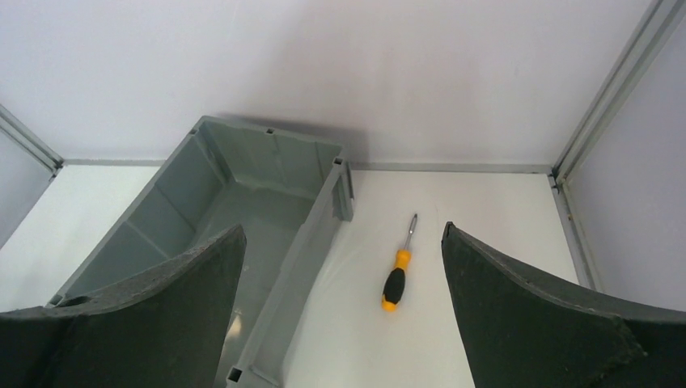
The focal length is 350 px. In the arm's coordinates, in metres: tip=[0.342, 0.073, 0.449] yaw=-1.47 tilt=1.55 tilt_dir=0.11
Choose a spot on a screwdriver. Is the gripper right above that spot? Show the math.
Screwdriver: pixel (394, 287)
Where the gripper would land: below the image
Error right in the image ≈ 0.037 m
Error up in the image ≈ 0.143 m
Image right, in the arm's axes = (cos(yaw), sin(yaw)) = (cos(-1.47), sin(-1.47)) = (0.101, -0.995)
Image up, in the arm's axes = (-sin(yaw), cos(yaw)) = (0.995, 0.101)
Move = error right × image right + error up × image up = 0.037 × (0.101, -0.995) + 0.143 × (0.995, 0.101) = (0.146, -0.022) m
Target = tip + move = (0.342, 0.073) + (0.146, -0.022) = (0.488, 0.051) m
Length of the move = √(0.146² + (-0.022)²) = 0.148 m
Lined up (within 0.02 m)? 0.148 ≥ 0.02, so no
